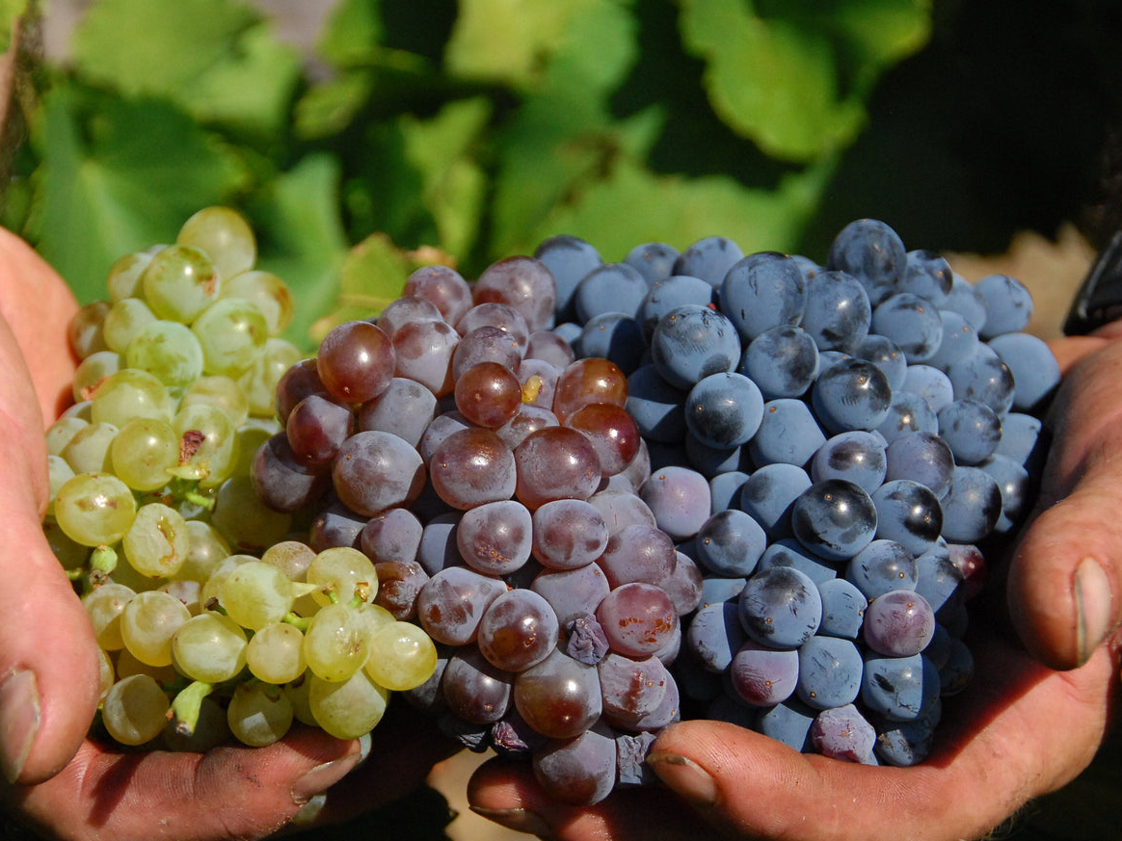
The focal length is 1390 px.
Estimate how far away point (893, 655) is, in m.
0.29
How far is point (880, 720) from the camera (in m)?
0.30
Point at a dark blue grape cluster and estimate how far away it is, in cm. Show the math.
Position in the image: (821, 467)
Endpoints: (757, 254), (908, 762)
Size in pixels = sqrt((908 - 757)^2 + (762 - 254)^2) = 530 px
Actual size: about 11.7 cm
Distance from the camera = focal length * actual size / size in pixels = 1390 * 11.7 / 530 = 30.7 cm
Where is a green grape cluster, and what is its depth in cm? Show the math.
Position in the image: (205, 515)
Endpoints: (141, 254), (262, 745)
Size in pixels = sqrt((262 - 141)^2 + (745 - 254)^2) = 506 px
Actual size: about 11.1 cm
Distance from the camera = focal length * actual size / size in pixels = 1390 * 11.1 / 506 = 30.5 cm
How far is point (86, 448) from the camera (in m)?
0.32
